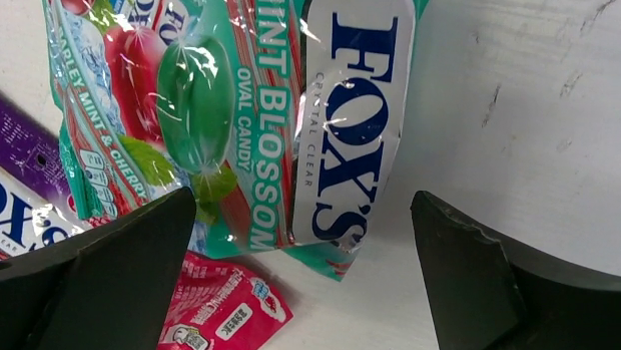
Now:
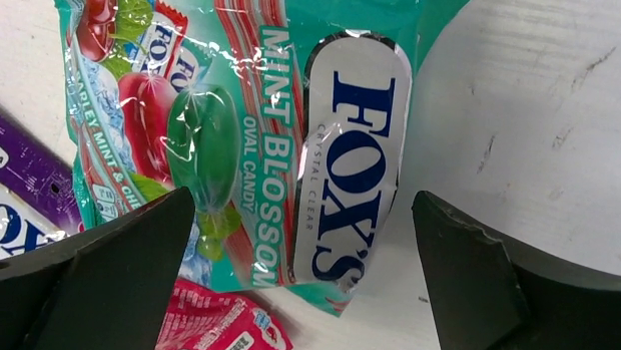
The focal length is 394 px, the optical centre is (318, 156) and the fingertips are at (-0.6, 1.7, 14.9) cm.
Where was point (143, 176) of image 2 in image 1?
[133, 137]
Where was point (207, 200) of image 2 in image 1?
[201, 160]
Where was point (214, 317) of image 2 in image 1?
[211, 287]
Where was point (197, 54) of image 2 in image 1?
[187, 2]
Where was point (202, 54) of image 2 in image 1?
[193, 2]
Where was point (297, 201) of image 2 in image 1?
[296, 156]
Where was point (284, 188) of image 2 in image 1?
[281, 143]
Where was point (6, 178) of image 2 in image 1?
out of view
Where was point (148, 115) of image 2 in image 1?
[136, 72]
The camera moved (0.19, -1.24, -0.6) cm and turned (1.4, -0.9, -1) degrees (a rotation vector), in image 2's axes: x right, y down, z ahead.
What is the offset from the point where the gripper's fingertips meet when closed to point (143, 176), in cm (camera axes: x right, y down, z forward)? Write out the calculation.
In image 1: (133, 137)
Lens distortion: small
With the camera's turn undone = (133, 137) rotated by (-1.4, 0.9, 1) degrees = (141, 144)
Shift in y = 144 - 176 = -32 px
Pixels from centre = 144 - 156 = -12 px
Depth = (focal length × move down - pixels from centre × move ahead) / shift = (394 × (-1.24) - (-12) × (-0.6)) / (-32) = (-488.56 - 7.2) / (-32) = -495.76 / (-32) = 15.5 cm
Right of the camera = (x - centre x) × depth / focal length = (143 - 318) × 15.5 / 394 = -6.9 cm
Down from the camera = (y - centre y) × depth / focal length = (176 - 156) × 15.5 / 394 = 0.8 cm
Offset = (right, down, depth) - fingertips = (-6.9, 0.8, 15.5) - (-0.6, 1.7, 14.9) = (-6.3, -0.9, 0.6) cm
Is that point where the fingertips would close? no
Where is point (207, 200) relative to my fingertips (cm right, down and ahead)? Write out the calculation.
In image 1: (201, 160)
Lens distortion: small
With the camera's turn undone = (201, 160) rotated by (-1.4, 0.9, 1) degrees = (208, 168)
Shift in y = 168 - 200 = -32 px
Pixels from centre = 168 - 156 = 12 px
Depth = (focal length × move down - pixels from centre × move ahead) / shift = (394 × (-1.24) - 12 × (-0.6)) / (-32) = (-488.56 - (-7.2)) / (-32) = -481.36 / (-32) = 15.0 cm
Right of the camera = (x - centre x) × depth / focal length = (207 - 318) × 15.0 / 394 = -4.2 cm
Down from the camera = (y - centre y) × depth / focal length = (200 - 156) × 15.0 / 394 = 1.7 cm
Offset = (right, down, depth) - fingertips = (-4.2, 1.7, 15.0) - (-0.6, 1.7, 14.9) = (-3.6, 0.0, 0.1) cm
Is that point where the fingertips would close? maybe
